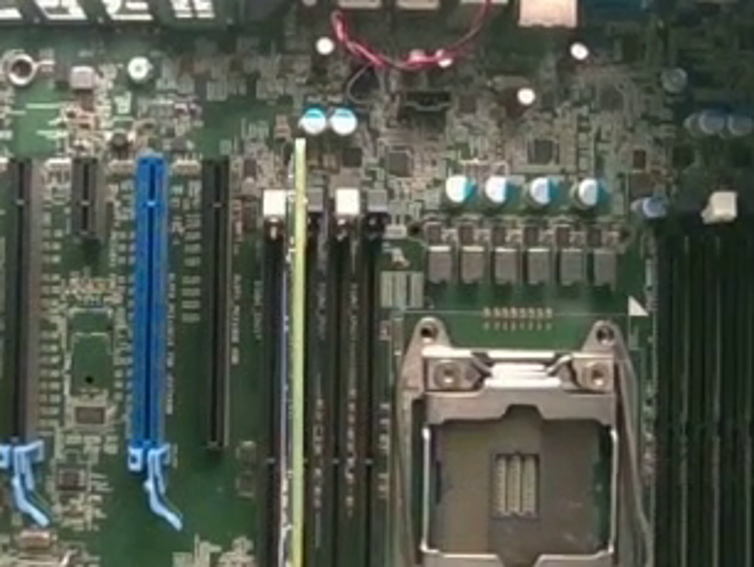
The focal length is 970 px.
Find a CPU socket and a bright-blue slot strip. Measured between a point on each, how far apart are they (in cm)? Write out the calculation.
CPU socket: pixel (518, 484), depth ≈ 30.4 cm
Bright-blue slot strip: pixel (146, 314), depth ≈ 30.2 cm
Difference across the image ≈ 12.8 cm
Depth difference = 30.4 - 30.2 = 0.2 cm
Straight-line distance = √(difference across the image² + depth difference²) = √(12.8² + 0.2²) = 12.8 cm
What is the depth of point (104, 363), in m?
0.310
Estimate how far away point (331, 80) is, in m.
0.311
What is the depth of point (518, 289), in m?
0.308
